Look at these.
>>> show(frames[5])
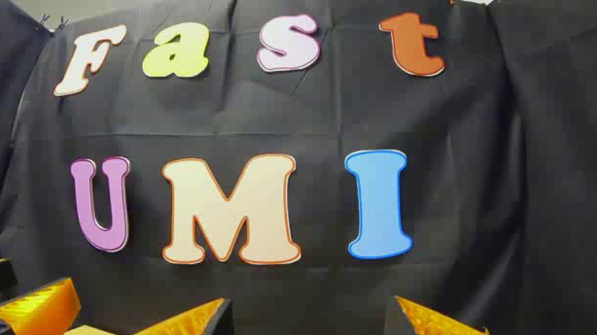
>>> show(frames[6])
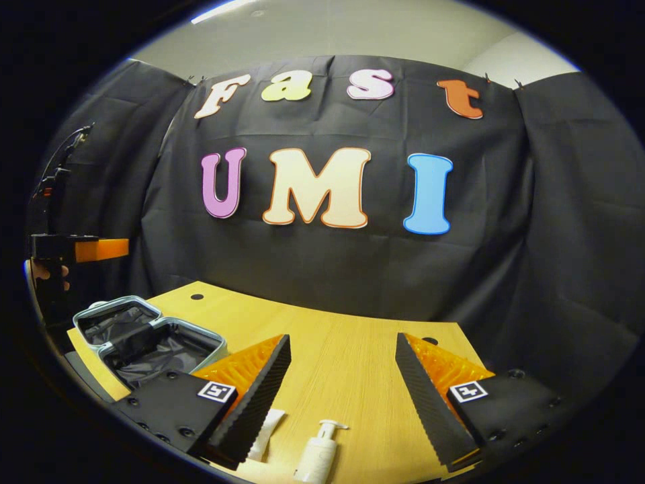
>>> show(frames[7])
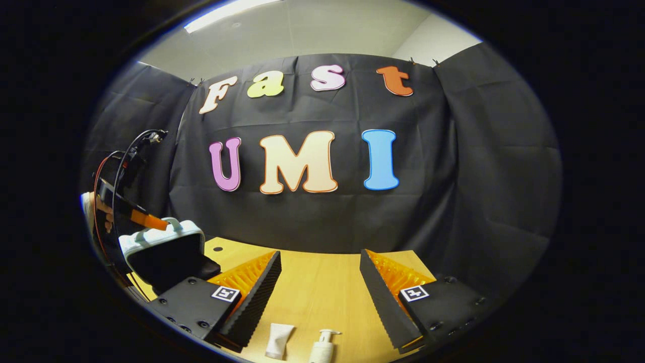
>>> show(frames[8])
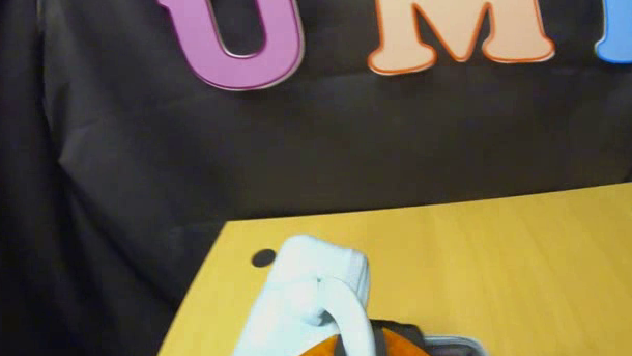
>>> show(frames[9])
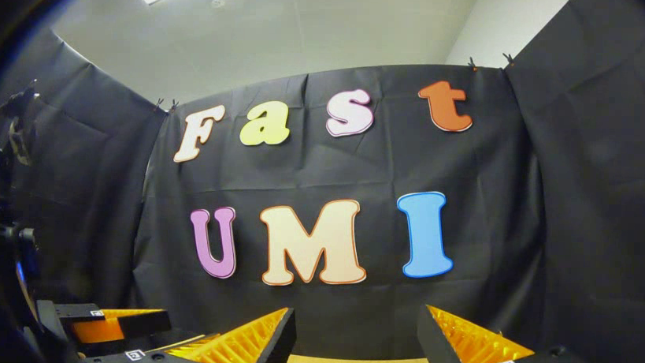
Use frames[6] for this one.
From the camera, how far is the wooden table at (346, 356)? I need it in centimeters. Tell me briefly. Somewhere near 49.7 cm.
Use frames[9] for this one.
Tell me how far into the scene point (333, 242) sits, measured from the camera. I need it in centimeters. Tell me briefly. 84.4 cm from the camera.
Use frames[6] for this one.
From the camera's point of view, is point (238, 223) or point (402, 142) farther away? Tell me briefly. Farther: point (238, 223)
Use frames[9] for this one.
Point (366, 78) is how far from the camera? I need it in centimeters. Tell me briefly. It's about 109.6 cm away.
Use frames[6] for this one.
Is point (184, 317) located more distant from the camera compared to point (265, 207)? no
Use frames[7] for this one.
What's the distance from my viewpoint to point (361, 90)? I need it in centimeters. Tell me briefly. Estimated at 71.9 cm.
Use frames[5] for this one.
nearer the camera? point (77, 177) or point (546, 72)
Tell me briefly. I'd say point (546, 72).
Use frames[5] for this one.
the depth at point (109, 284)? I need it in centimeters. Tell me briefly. Somewhere near 77.1 cm.
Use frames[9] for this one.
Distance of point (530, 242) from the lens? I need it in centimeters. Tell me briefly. I'd say 63.4 cm.
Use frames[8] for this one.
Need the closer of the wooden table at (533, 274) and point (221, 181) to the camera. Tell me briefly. The wooden table at (533, 274) is in front.
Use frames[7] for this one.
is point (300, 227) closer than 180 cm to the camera yes
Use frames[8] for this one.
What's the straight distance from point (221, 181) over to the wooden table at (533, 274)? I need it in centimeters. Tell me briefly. Somewhere around 66.3 cm.
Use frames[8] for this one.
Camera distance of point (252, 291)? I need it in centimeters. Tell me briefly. Somewhere near 52.3 cm.
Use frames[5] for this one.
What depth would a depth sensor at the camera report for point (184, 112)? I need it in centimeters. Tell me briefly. It's roughly 88.0 cm from the lens.
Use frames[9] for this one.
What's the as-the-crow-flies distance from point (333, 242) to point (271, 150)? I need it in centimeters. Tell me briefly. approx 50.2 cm
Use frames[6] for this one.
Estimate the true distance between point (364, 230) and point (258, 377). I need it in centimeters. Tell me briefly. Just about 67.9 cm.
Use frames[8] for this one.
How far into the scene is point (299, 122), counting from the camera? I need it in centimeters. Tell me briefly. It's 61.9 cm away.
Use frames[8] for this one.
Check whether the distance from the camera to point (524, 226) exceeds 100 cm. no
